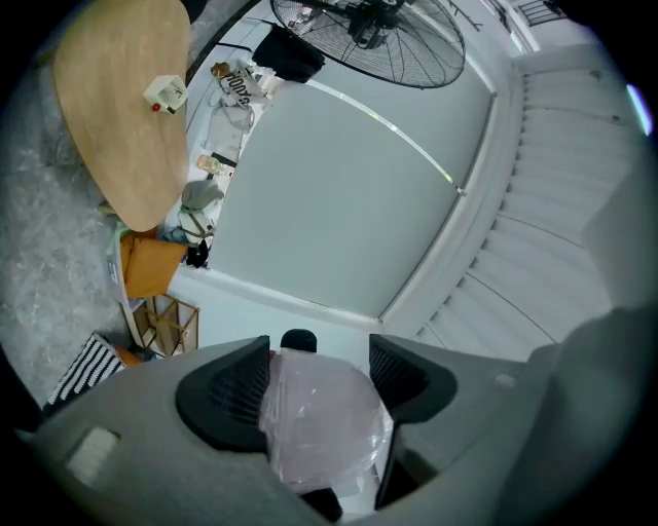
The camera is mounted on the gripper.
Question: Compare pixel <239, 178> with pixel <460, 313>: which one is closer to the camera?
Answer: pixel <239, 178>

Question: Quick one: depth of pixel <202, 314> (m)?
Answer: approximately 1.16 meters

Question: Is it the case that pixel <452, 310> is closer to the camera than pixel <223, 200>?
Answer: no

